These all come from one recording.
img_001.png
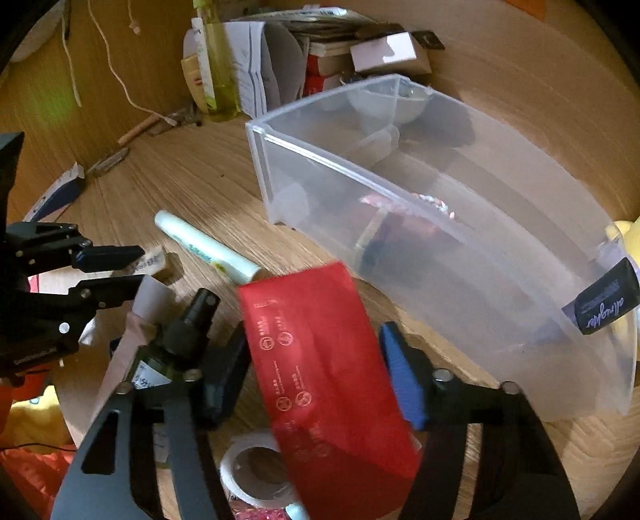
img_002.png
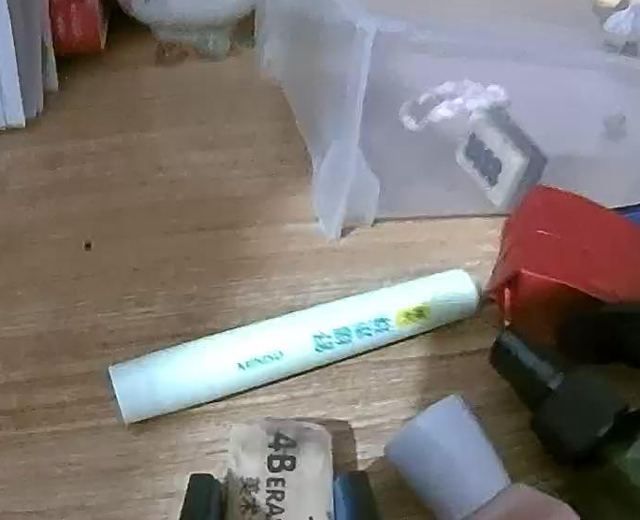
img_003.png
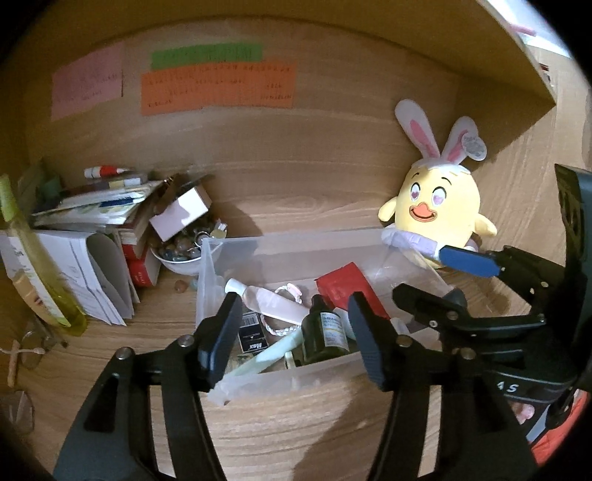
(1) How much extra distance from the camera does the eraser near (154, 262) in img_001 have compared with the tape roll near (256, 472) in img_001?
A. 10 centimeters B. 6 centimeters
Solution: B. 6 centimeters
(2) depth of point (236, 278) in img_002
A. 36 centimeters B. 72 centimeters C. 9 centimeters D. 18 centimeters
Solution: D. 18 centimeters
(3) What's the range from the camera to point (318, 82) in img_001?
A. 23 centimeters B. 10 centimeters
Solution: A. 23 centimeters
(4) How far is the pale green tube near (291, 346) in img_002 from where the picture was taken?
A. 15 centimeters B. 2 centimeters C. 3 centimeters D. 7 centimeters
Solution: A. 15 centimeters
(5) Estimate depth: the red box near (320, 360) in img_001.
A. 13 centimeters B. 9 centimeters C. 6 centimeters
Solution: B. 9 centimeters
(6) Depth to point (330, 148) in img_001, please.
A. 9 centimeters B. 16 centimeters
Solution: B. 16 centimeters
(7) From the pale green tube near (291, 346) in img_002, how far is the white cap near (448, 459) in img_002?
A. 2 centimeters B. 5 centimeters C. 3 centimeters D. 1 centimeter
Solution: B. 5 centimeters
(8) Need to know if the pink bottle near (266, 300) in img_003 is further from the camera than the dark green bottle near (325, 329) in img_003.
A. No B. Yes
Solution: B. Yes
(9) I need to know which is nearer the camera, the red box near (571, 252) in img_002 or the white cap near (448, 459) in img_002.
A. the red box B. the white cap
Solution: B. the white cap
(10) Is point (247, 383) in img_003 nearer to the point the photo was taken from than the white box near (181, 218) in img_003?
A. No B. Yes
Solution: B. Yes
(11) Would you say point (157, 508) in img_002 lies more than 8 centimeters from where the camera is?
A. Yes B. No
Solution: A. Yes
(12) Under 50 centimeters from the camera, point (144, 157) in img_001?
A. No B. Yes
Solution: B. Yes
